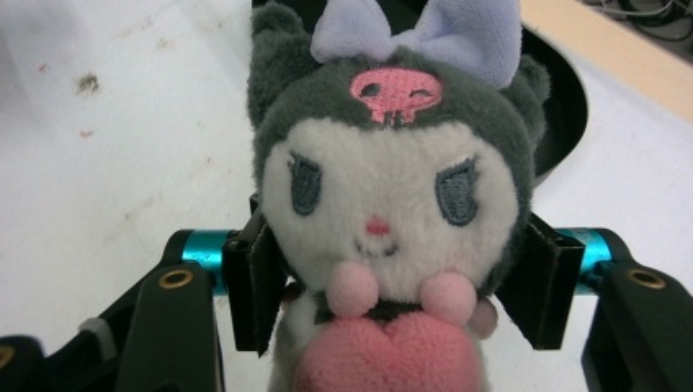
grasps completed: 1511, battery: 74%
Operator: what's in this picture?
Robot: A dark grey and white plush character with a lavender bow and a pink heart, sitting between two black gripper jaws.
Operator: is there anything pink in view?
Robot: Yes, there's pink in view.
Operator: Length of the straight line joining pixel (352,216) and the small plush doll at (384,203)?
Robot: Approx. 6 mm.
Operator: What's the distance from my viewpoint to the small plush doll at (384,203)?
Robot: Approx. 61 mm.
Operator: the depth at pixel (507,214)?
Robot: Approx. 65 mm.
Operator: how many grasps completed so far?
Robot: 1511 grasps
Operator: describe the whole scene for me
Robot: A plush toy with a dark grey hood, white face and lavender bow is between the black gripper jaws, which have teal parts on their arms. Behind it is a black object with a rounded edge on a white surface with some brownish marks. Some cables are visible at the top right.
